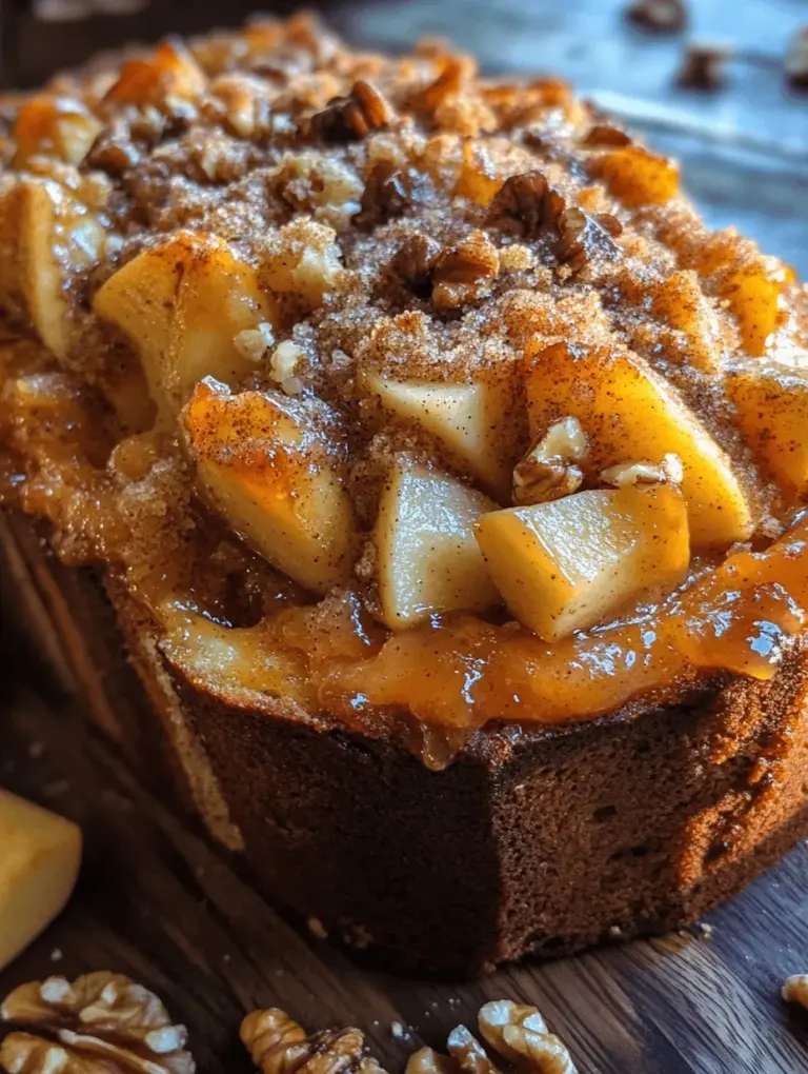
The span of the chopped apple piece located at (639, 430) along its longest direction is 1.6 in.
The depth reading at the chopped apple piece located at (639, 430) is 9.4 in.
